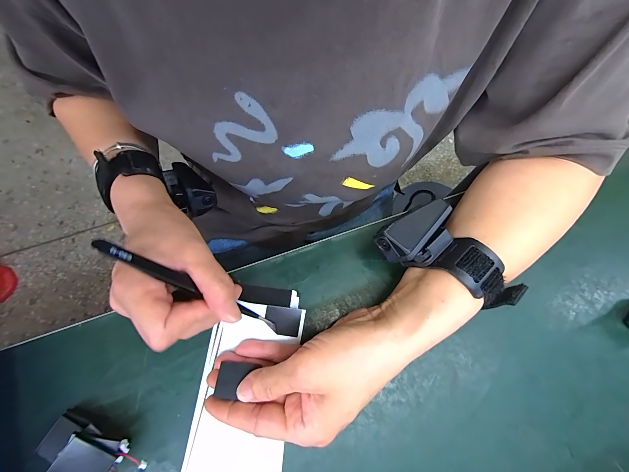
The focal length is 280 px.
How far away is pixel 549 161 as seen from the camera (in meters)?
0.23

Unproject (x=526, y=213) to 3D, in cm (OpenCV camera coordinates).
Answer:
(16.4, -1.7, 22.0)

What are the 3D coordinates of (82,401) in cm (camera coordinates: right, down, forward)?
(-18.4, 13.1, 22.5)

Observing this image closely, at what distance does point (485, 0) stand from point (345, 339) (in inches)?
8.83

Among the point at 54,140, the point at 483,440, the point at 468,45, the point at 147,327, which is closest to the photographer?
the point at 147,327

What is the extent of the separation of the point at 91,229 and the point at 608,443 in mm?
1310

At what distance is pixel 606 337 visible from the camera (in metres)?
0.26

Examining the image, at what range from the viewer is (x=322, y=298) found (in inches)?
10.28

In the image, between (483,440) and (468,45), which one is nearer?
(468,45)

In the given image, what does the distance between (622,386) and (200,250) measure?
36.8 centimetres

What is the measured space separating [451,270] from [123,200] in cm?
26.7

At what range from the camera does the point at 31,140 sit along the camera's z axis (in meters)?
1.13

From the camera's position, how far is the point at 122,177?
9.62 inches

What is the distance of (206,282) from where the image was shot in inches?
7.78

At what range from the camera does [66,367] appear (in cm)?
23.6

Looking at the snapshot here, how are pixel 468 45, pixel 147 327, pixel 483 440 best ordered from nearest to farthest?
1. pixel 147 327
2. pixel 468 45
3. pixel 483 440

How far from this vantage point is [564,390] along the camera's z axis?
242 millimetres

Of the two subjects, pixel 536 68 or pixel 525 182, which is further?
pixel 525 182

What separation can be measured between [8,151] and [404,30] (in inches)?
61.20

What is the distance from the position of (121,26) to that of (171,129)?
74 mm

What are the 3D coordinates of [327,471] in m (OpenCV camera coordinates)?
(0.010, 0.179, 0.217)

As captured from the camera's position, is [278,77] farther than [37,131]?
No

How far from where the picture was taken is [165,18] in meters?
0.17
